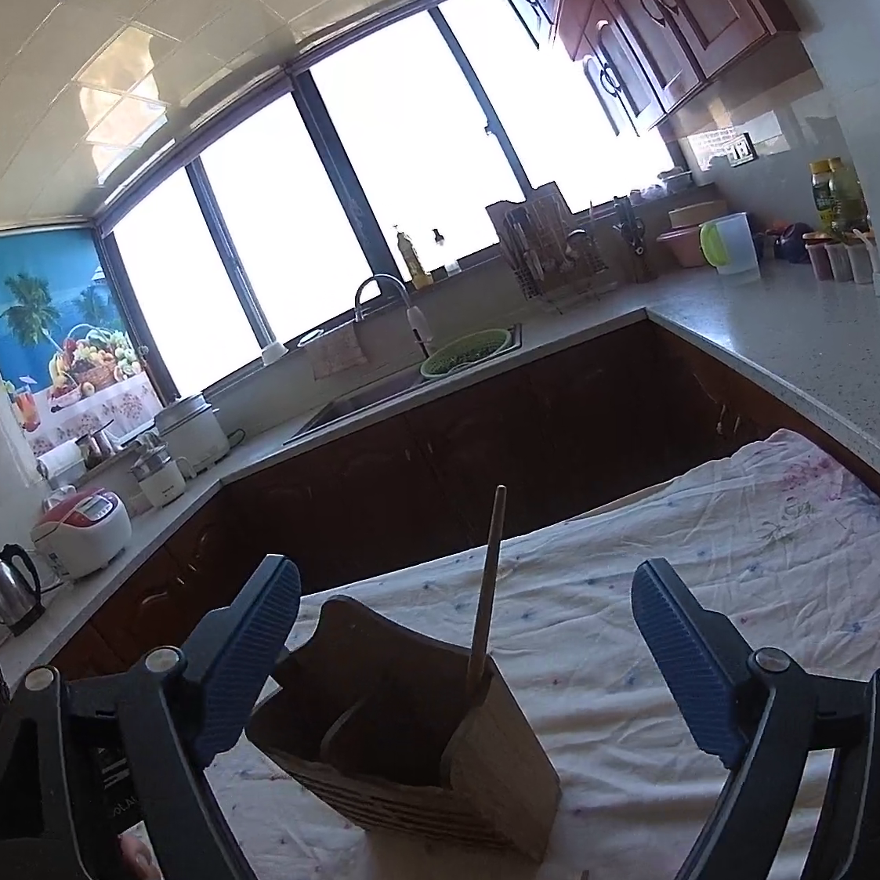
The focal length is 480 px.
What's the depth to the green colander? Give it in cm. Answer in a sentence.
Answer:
Seen from the camera, the green colander lies at a depth of 151.6 centimetres.
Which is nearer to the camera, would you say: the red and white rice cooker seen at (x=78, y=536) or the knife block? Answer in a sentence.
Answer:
Looking at the red and white rice cooker seen at (x=78, y=536) and the knife block, what sits nearer the lens is the knife block.
